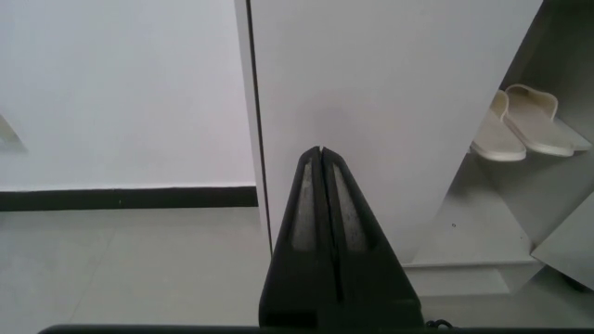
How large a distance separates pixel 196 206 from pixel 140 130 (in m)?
0.243

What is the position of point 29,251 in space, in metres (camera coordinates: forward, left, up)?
(0.721, 0.628, -0.193)

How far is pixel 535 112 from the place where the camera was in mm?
497

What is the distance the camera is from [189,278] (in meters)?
0.676

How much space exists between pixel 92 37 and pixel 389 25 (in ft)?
1.685

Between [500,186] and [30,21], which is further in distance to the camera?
[500,186]

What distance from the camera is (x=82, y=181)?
0.750 m

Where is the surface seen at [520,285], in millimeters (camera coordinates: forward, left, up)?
(615, -456, -233)

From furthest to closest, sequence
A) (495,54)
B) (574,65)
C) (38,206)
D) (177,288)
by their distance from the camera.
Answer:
(38,206)
(177,288)
(574,65)
(495,54)

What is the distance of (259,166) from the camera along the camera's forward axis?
342 mm

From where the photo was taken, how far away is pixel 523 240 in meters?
0.580

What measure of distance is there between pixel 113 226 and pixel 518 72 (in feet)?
3.161

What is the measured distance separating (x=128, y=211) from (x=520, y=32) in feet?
2.819

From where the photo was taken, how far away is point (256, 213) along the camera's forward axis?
800 millimetres

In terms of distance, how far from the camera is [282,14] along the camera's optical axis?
24.2 centimetres

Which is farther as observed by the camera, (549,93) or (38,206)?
(38,206)

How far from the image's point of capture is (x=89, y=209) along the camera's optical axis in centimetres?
79.6

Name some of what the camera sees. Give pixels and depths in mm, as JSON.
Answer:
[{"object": "white slippers", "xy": [524, 121], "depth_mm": 479}]
